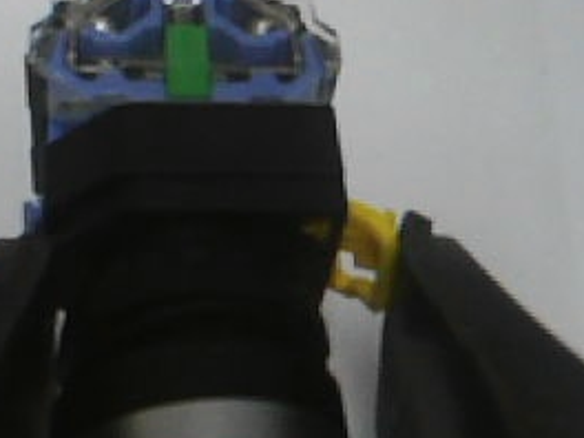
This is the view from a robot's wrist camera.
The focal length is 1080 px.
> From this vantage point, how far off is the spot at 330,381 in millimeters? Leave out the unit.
109
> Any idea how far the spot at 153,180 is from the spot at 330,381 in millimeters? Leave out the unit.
26
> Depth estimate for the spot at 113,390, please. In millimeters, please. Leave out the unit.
104
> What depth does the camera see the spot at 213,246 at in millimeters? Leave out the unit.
110
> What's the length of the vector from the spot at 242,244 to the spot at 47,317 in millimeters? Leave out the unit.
22
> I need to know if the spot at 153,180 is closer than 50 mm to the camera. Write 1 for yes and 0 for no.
0
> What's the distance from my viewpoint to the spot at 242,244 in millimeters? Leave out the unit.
112
